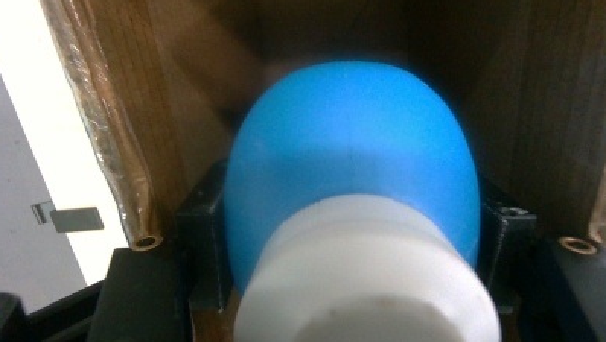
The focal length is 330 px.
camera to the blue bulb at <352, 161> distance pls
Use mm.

approx. 67 mm

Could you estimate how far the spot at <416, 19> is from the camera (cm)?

approx. 18.5 cm

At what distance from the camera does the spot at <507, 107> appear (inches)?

approx. 3.8 in

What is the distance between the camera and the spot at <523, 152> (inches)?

approx. 3.5 in

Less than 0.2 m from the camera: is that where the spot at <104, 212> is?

no

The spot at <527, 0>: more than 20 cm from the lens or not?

no

